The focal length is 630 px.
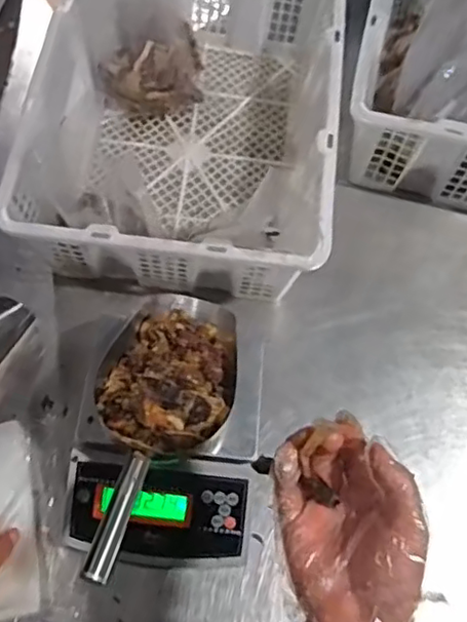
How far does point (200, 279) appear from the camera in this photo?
31.85 inches

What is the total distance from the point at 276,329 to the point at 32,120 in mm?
380

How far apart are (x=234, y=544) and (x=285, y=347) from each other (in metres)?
0.247

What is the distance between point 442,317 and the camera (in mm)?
820

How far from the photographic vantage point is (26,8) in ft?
3.366

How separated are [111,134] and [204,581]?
0.586 metres

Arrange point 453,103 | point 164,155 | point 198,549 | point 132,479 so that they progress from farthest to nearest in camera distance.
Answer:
point 164,155
point 453,103
point 198,549
point 132,479

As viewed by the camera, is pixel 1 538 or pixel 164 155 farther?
pixel 164 155

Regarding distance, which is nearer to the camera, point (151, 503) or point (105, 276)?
point (151, 503)

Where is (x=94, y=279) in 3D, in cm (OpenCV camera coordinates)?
(-17.9, -4.1, 81.1)

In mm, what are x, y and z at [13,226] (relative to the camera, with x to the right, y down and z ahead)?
(-228, -88, 646)

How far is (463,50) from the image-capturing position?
0.772 meters

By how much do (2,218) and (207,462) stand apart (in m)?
0.327

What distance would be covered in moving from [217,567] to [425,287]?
0.430 metres

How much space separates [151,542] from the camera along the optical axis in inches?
25.13

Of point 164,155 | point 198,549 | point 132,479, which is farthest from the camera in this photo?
point 164,155

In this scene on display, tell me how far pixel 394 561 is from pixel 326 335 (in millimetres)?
443

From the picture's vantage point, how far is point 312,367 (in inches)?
31.11

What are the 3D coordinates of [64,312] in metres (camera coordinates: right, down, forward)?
(-0.212, 0.002, 0.788)

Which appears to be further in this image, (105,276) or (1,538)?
(105,276)

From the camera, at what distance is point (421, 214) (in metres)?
0.877

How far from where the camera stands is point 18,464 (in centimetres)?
68.3

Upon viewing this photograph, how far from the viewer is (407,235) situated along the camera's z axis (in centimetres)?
86.4
